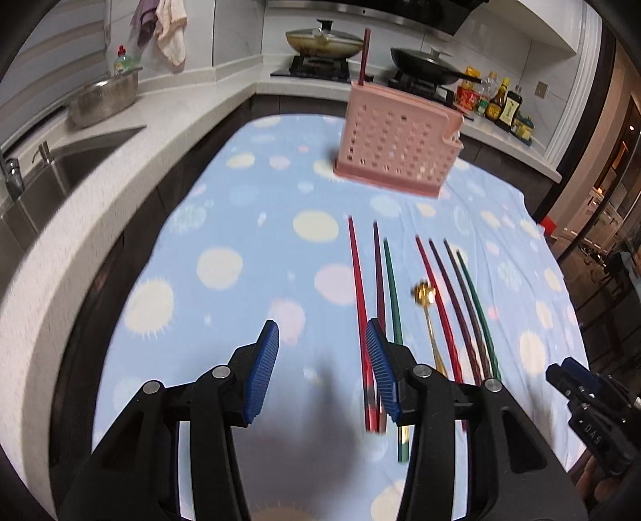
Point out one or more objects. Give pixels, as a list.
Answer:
- sink (75,160)

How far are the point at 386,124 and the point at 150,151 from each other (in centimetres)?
33.5

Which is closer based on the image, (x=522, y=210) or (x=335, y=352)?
(x=335, y=352)

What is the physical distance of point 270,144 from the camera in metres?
0.40

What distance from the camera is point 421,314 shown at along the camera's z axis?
23.3cm

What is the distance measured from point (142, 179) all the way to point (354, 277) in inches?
11.36

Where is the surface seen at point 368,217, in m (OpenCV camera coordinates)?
(0.062, -0.055, 0.314)

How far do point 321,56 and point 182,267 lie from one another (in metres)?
0.91

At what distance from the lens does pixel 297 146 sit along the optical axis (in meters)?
0.41

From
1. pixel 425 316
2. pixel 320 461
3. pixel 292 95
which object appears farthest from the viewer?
pixel 292 95

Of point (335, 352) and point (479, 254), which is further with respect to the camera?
point (479, 254)

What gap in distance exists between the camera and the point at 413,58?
64.8 centimetres

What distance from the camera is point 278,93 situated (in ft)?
2.00

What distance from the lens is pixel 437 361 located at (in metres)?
0.20

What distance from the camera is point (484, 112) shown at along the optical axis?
2.920 ft

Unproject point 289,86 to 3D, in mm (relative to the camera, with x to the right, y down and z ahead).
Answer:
(-92, -512, 594)

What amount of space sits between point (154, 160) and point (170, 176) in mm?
71

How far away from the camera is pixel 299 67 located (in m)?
0.72
